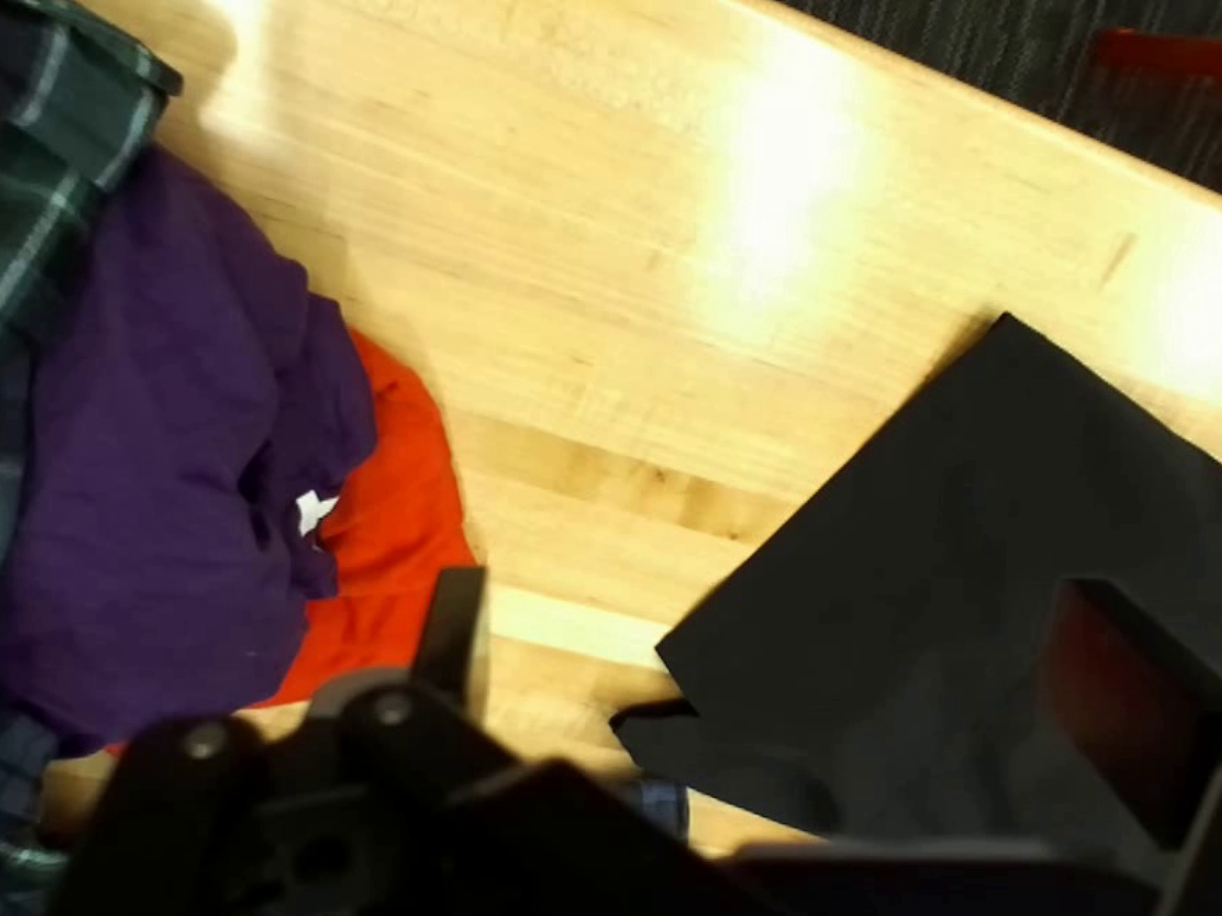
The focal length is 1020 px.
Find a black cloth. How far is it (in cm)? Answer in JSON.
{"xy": [859, 724], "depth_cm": 49.1}
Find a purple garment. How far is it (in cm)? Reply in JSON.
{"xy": [205, 412], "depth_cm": 31.0}
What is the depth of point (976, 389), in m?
0.44
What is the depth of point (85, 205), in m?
0.30
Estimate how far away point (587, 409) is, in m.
0.43
